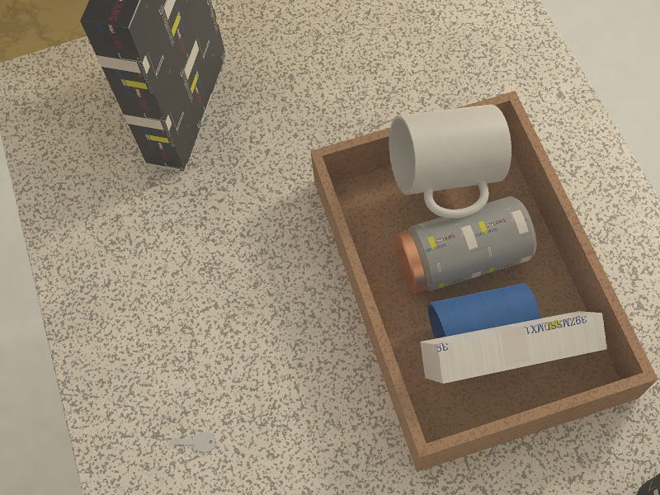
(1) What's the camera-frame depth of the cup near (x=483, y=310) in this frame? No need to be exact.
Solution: About 95 centimeters.
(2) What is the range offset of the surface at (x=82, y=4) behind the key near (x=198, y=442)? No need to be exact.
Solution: 28 centimeters, approximately.
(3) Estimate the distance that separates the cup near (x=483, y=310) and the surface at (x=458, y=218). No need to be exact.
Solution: roughly 11 centimeters
